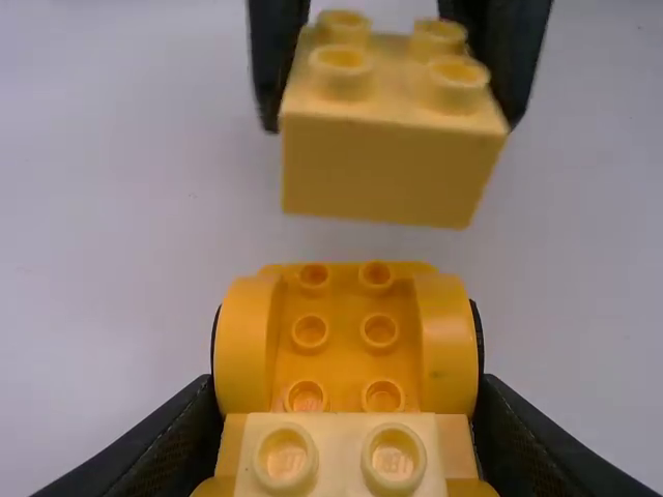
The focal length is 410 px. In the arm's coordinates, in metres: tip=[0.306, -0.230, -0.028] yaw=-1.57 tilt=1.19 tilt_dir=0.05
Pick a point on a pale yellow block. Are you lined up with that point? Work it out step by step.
Pale yellow block: pixel (337, 454)
Going straight down, the gripper lands at: (342, 399)
Error right in the picture ≈ 0.002 m
Error up in the picture ≈ -0.020 m
Picture right, in the arm's axes = (cos(yaw), sin(yaw)) = (cos(-1.57), sin(-1.57)) = (0.001, -1.000)
Picture up, in the arm's axes = (-sin(yaw), cos(yaw)) = (1.000, 0.001)
Move = error right × picture right + error up × picture up = 0.002 × (0.001, -1.000) + (-0.020) × (1.000, 0.001) = (-0.020, -0.002) m
Target = tip + move = (0.306, -0.230) + (-0.020, -0.002) = (0.286, -0.232) m
Length of the move = √((-0.020)² + (-0.002)²) = 0.02010 m
Lined up (within 0.02 m)? 0.02010 ≥ 0.02, so no
